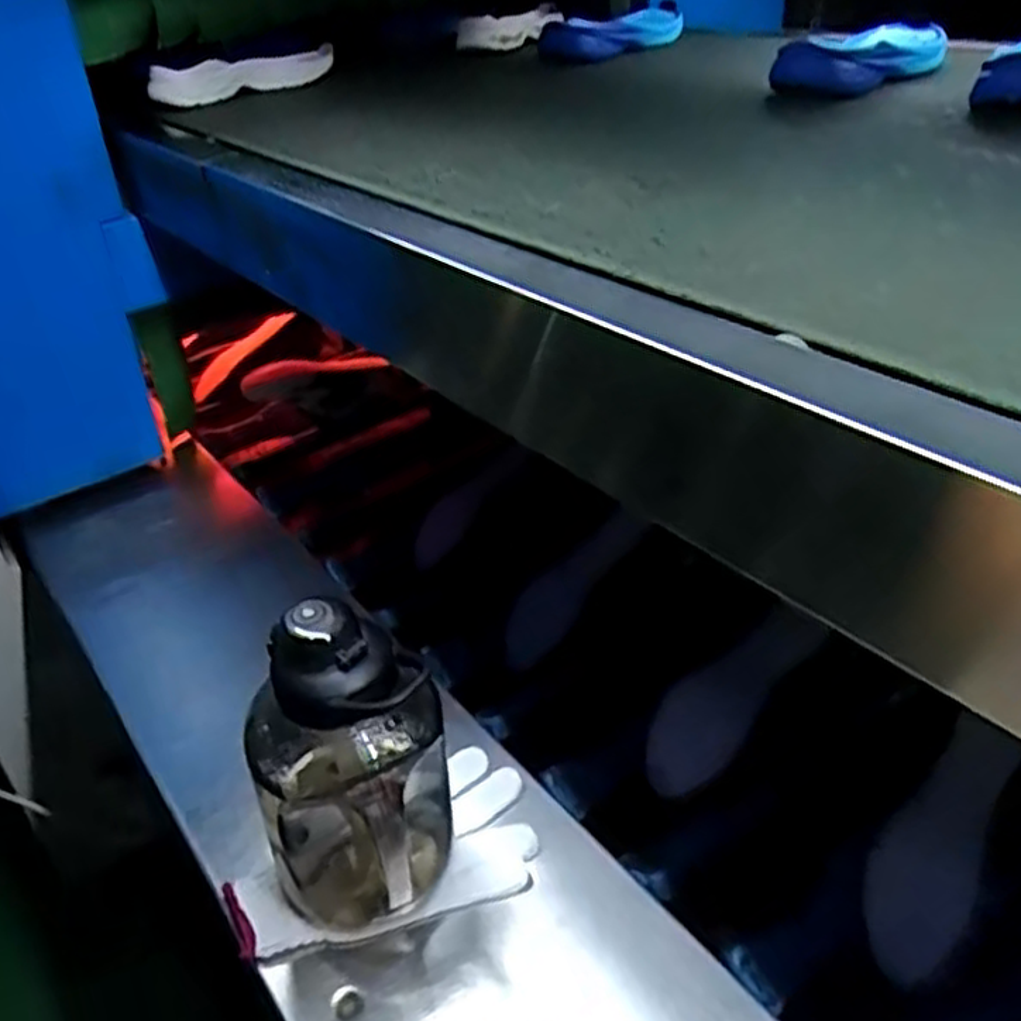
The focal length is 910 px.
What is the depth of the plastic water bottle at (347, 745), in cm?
58.5
